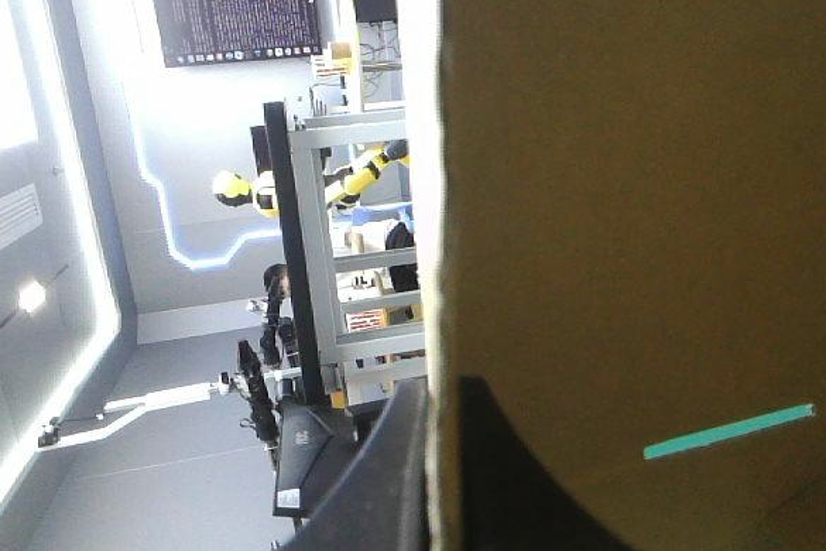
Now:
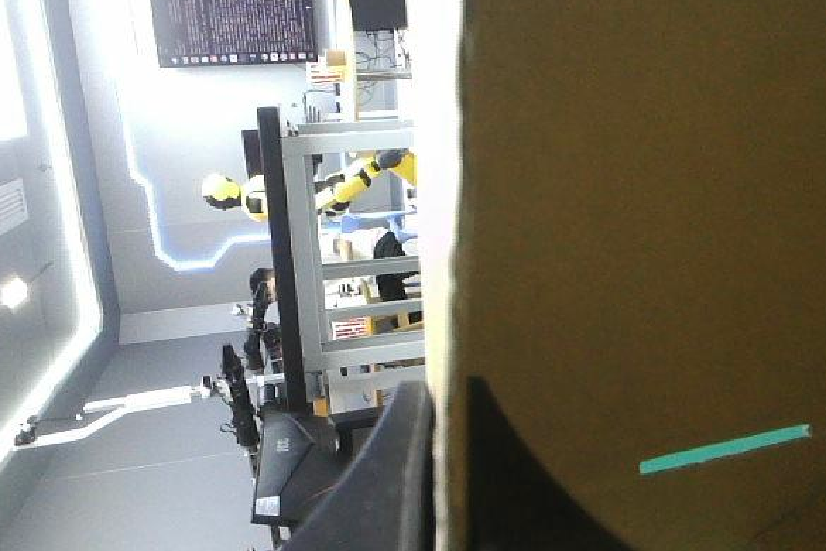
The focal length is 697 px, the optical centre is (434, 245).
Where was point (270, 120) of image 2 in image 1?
[277, 115]
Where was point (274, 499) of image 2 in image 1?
[295, 491]
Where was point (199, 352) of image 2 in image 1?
[216, 349]
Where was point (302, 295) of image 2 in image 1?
[316, 290]
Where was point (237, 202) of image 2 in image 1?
[248, 199]
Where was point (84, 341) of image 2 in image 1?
[102, 342]
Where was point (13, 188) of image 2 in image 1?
[26, 193]
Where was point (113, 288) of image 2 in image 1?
[129, 289]
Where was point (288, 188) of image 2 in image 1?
[298, 183]
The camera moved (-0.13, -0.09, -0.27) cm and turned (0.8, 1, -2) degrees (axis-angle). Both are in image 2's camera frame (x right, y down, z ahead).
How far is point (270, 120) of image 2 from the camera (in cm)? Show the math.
Match in image 1: (277, 115)
Lens distortion: small
Without the rotation = (277, 115) rotated by (-0.8, -1, 2) degrees = (269, 119)
Parallax in x = 269 − 270 = -1 px, too small to triangulate
Depth ≈ 167.7 cm
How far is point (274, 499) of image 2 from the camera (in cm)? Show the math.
Match in image 1: (295, 491)
Lens distortion: small
Without the rotation = (295, 491) rotated by (-0.8, -1, 2) degrees = (273, 498)
Parallax in x = 273 − 274 = -1 px, too small to triangulate
Depth ≈ 145.8 cm
